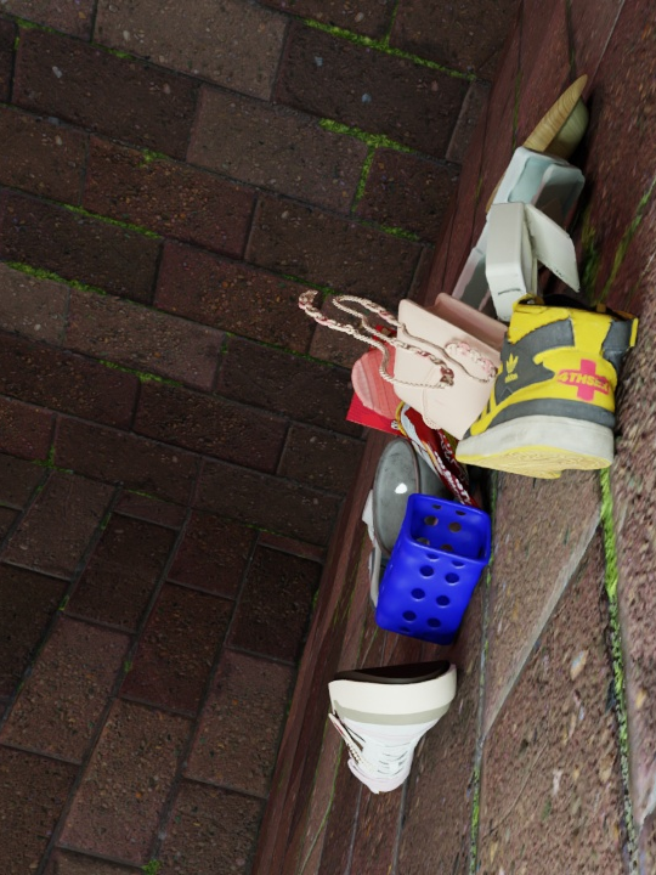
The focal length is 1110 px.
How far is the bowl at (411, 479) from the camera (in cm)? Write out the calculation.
Edge pixels: (374, 531), (436, 473)
Actual span across the view ≈ 10.2 cm
Span in pixels = √((436 - 374)² + (531 - 473)²) = 85 px
Distance from the camera = focal length × actual span / span in pixels = 1110 × 10.2 / 85 = 133.2 cm
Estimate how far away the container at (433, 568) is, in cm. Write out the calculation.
Edge pixels: (456, 502), (409, 637)
Actual span across the view ≈ 13.9 cm
Span in pixels = √((456 - 409)² + (637 - 502)²) = 143 px
Distance from the camera = focal length × actual span / span in pixels = 1110 × 13.9 / 143 = 107.9 cm
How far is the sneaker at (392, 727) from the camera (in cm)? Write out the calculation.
Edge pixels: (387, 666), (387, 793)
Actual span across the view ≈ 12.0 cm
Span in pixels = 793 - 666 = 127 px
Distance from the camera = focal length × actual span / span in pixels = 1110 × 12.0 / 127 = 104.9 cm
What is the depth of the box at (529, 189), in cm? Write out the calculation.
Edge pixels: (568, 162), (502, 319)
Actual span across the view ≈ 17.5 cm
Span in pixels = √((568 - 502)² + (319 - 162)²) = 170 px
Distance from the camera = focal length × actual span / span in pixels = 1110 × 17.5 / 170 = 114.3 cm
